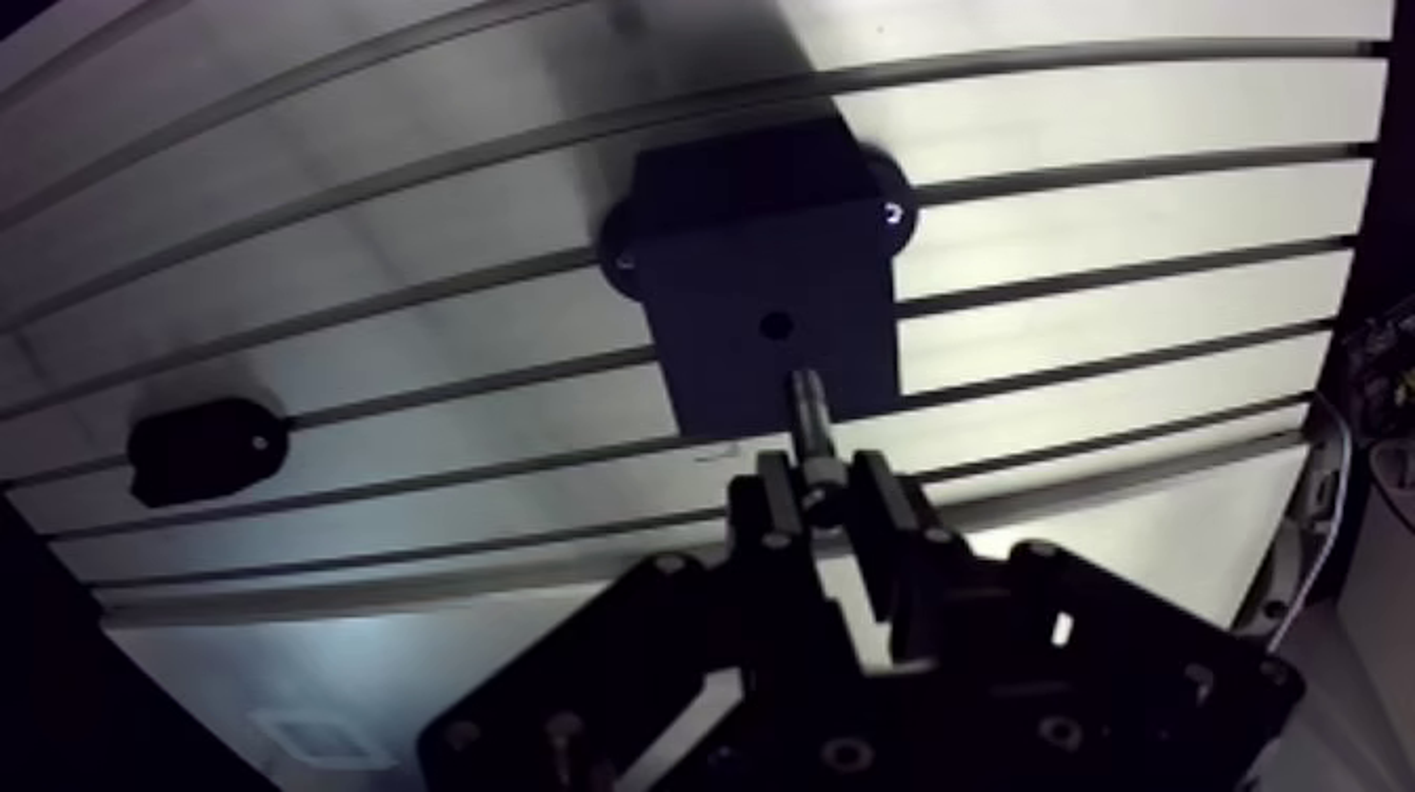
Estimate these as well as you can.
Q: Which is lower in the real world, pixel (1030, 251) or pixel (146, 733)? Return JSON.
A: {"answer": "pixel (1030, 251)"}
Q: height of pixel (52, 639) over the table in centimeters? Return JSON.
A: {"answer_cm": 4.7}
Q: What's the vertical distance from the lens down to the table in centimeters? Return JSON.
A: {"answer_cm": 27.0}
